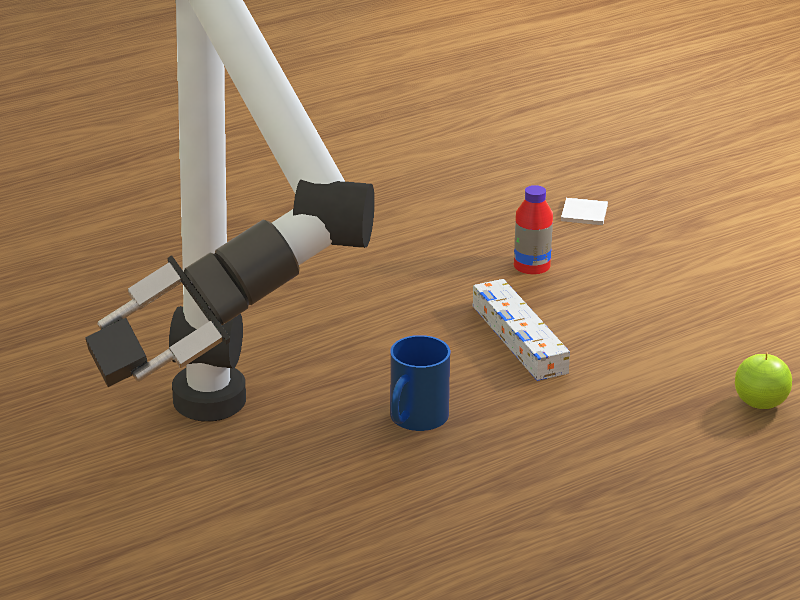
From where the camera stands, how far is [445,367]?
244.3cm

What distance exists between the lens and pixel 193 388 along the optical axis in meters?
2.488

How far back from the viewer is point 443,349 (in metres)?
2.475

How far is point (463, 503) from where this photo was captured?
2342mm

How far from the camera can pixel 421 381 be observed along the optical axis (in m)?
2.433

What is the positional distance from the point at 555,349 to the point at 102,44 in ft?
4.306

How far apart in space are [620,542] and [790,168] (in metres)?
1.034

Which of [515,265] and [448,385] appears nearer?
[448,385]

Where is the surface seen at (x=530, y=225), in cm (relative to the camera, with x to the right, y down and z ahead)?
(18.7, -10.7, 277.4)

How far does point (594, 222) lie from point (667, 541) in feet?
2.541

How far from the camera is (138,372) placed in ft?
6.822

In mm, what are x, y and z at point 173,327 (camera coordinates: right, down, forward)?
(-285, 35, 2444)

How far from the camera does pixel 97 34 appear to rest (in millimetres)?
3554

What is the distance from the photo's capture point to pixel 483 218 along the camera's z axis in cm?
295.9

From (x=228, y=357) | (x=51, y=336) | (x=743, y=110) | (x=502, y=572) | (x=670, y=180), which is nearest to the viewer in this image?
(x=502, y=572)

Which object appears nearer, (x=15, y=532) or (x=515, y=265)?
(x=15, y=532)

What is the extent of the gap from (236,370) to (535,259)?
51.5 cm
